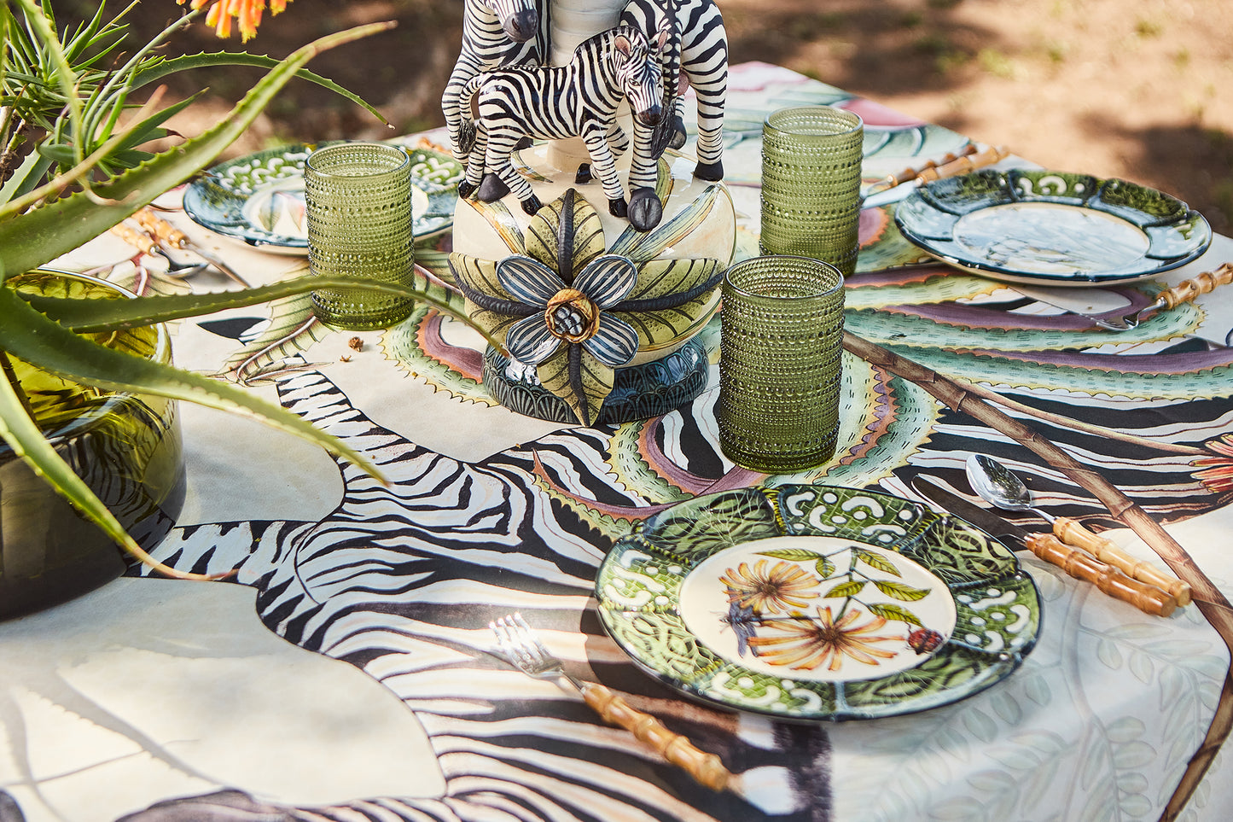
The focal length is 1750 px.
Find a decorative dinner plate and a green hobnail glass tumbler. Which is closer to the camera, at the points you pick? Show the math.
Decorative dinner plate: pixel (817, 603), depth ~ 105.2 cm
Green hobnail glass tumbler: pixel (779, 364), depth ~ 117.7 cm
Comparison: 105.2 < 117.7
Answer: decorative dinner plate
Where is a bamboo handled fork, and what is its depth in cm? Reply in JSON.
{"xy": [607, 702], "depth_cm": 99.6}
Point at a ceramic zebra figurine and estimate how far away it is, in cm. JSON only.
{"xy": [562, 113], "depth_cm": 119.9}
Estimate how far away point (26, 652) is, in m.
1.051
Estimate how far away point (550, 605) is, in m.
1.091
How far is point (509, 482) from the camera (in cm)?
121.4
